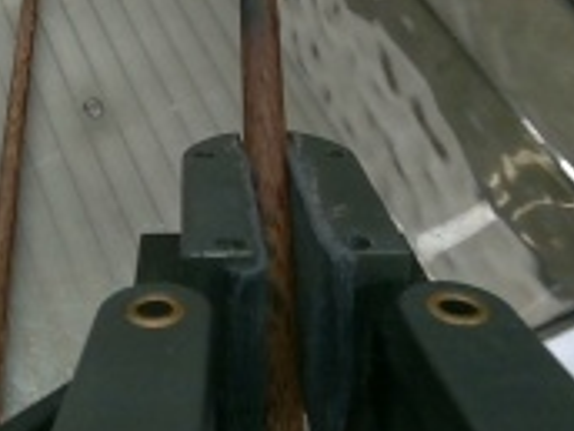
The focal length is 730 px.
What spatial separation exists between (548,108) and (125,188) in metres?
0.127

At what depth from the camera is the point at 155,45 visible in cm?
25.6

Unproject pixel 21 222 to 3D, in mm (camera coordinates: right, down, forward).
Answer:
(-82, 2, 217)

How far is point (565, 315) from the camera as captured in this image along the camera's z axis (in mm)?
151

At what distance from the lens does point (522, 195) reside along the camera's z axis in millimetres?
178

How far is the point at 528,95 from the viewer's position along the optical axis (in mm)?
214

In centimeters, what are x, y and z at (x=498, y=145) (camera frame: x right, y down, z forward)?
(5.0, -1.7, 17.8)

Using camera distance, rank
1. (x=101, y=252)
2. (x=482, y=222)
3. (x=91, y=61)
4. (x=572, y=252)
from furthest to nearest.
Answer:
(x=91, y=61) > (x=101, y=252) > (x=482, y=222) > (x=572, y=252)

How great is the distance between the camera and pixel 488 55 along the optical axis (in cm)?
22.2

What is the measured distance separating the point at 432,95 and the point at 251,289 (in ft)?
0.437

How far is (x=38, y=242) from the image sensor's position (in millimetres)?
215

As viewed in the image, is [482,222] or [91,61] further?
[91,61]

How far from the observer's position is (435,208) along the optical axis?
0.697ft

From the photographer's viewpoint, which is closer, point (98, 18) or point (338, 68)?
point (338, 68)

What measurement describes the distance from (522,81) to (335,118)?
6.1cm

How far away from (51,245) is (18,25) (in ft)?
0.282

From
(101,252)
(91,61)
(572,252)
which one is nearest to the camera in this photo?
(572,252)

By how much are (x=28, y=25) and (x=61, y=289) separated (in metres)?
0.099

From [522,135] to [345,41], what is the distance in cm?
7.3

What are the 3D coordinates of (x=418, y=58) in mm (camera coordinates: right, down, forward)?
(34, -42, 193)

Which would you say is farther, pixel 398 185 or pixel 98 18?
pixel 98 18

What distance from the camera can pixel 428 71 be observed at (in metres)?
0.192

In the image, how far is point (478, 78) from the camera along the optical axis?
0.175m
